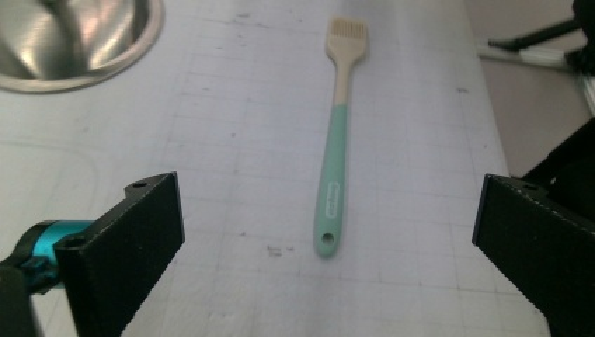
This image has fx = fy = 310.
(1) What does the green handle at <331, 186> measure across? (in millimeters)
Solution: 16 millimeters
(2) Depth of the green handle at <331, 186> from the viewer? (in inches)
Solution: 7.8 inches
